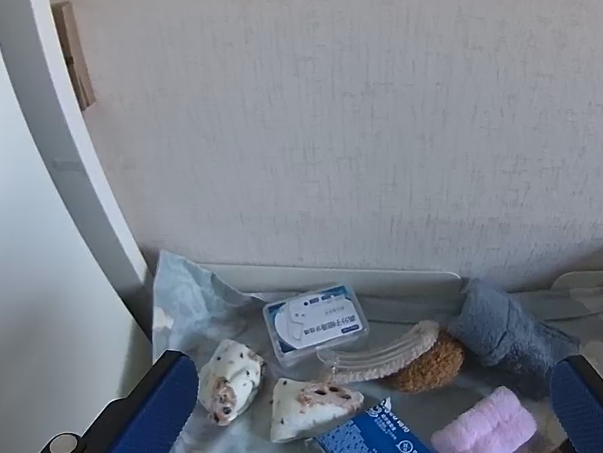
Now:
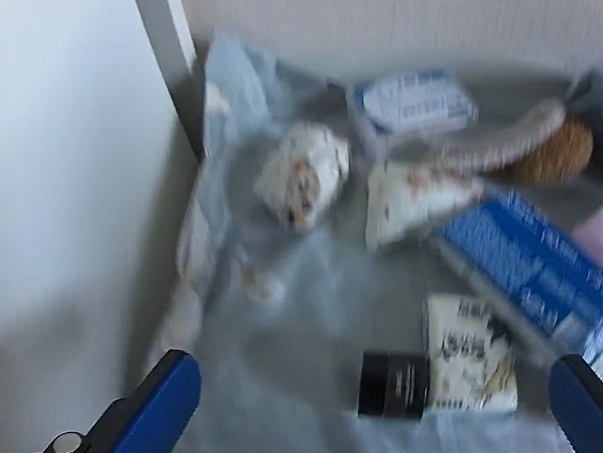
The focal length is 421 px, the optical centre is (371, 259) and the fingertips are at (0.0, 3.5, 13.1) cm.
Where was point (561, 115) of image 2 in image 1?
[434, 336]
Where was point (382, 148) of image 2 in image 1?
[285, 365]
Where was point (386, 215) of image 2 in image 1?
[282, 423]
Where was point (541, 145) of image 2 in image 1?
[413, 364]
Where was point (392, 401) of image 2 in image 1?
out of view
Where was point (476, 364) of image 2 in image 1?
out of view
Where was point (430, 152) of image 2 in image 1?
[322, 368]
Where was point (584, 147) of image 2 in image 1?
[453, 362]
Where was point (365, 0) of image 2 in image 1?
[273, 237]
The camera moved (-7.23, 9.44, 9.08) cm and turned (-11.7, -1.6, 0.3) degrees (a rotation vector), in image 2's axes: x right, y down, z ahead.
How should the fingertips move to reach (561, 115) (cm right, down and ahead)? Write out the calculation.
Same point in image 1: (434, 336)
Lens distortion: too large to triangulate
Estimated depth: about 27.1 cm
Right of the camera: about 13.9 cm
Down from the camera: about -10.5 cm
From the fingertips = (right, down, depth) - fingertips = (13.9, -10.5, 27.1) - (0.0, 3.5, 13.1) = (13.9, -14.0, 14.0) cm
Between the fingers? no
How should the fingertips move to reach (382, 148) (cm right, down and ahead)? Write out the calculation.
Same point in image 1: (285, 365)
Lens distortion: small
Corrected for the turn = (285, 365) rotated by (11.7, 1.6, -0.3) degrees = (300, 277)
Disparity in y = 277 - 148 = 129 px
Pixels from centre = 277 - 259 = 18 px
Depth = (focal length * move down - pixels from centre * move ahead) / disparity = (421 * 9.44 - 18 * 9.08) / 129 = (3974.24 - 163.44) / 129 = 3810.8 / 129 = 29.5 cm
Right of the camera = (x - centre x) * depth / focal length = (382 - 371) * 29.5 / 421 = 0.8 cm
Down from the camera = (y - centre y) * depth / focal length = (148 - 259) * 29.5 / 421 = -7.8 cm
From the fingertips = (right, down, depth) - fingertips = (0.8, -7.8, 29.5) - (0.0, 3.5, 13.1) = (0.8, -11.3, 16.4) cm
Between the fingers? no
